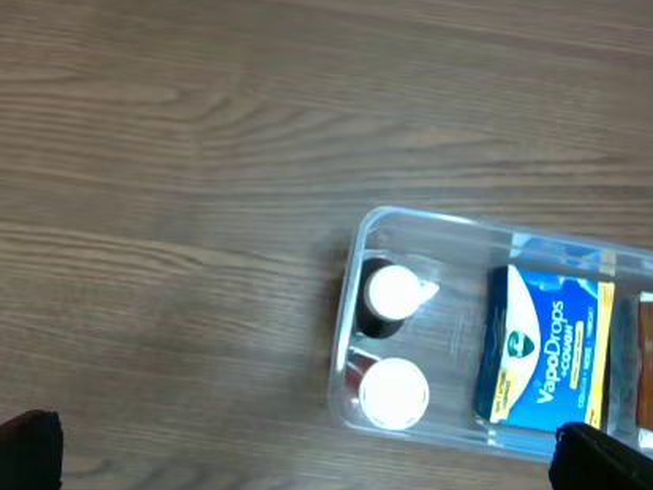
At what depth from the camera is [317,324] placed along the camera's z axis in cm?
38.7

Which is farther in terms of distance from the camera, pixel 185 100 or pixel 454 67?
pixel 454 67

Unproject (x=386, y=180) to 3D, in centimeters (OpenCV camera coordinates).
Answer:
(4.7, -5.0, 41.2)

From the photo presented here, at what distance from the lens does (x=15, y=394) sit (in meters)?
0.354

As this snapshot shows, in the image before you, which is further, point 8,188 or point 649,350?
point 8,188

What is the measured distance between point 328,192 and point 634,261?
0.699ft

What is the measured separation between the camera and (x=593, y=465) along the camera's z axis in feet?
0.274

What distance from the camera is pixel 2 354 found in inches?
14.06

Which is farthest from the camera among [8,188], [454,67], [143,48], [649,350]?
[454,67]

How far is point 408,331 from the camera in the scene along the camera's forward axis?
0.390 metres

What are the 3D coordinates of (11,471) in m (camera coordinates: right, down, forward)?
(-0.049, 0.035, 0.076)

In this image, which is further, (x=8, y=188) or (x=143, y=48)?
(x=143, y=48)

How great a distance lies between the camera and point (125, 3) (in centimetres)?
40.9

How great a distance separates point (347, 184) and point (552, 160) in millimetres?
173

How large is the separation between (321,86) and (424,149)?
9.7 cm

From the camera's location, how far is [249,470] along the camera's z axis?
0.365 metres

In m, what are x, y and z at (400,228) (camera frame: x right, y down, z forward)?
(0.047, -0.010, 0.331)

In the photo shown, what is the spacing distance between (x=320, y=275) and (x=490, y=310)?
0.132 m

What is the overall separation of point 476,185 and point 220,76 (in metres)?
0.223

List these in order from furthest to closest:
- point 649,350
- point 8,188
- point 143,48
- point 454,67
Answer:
point 454,67 > point 143,48 > point 8,188 > point 649,350

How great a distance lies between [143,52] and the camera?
15.92 inches

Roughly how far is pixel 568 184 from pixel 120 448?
0.404m

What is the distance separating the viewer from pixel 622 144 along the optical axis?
1.448 ft
